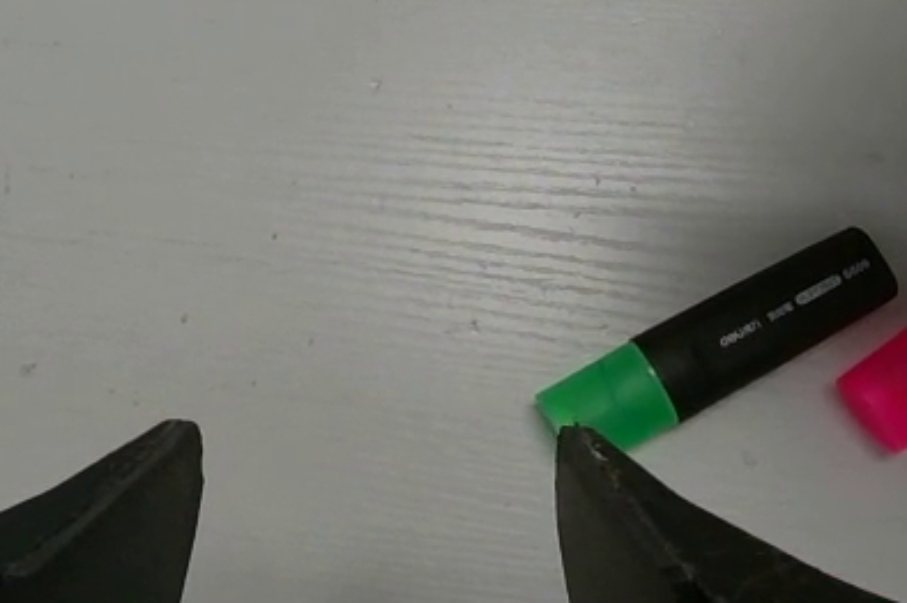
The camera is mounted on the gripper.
### How far must you still advance to be level with the green-capped highlighter? A rough figure will do. Reply in plain English.
The green-capped highlighter lies ahead of the gripper tips, along the gripper axis, by 75 mm.

### how far left or right do the fingers have to go to be in line with the green-capped highlighter
A rough figure will do. Reply in plain English.
Taken left-right from the claw, the green-capped highlighter is located 91 mm right.

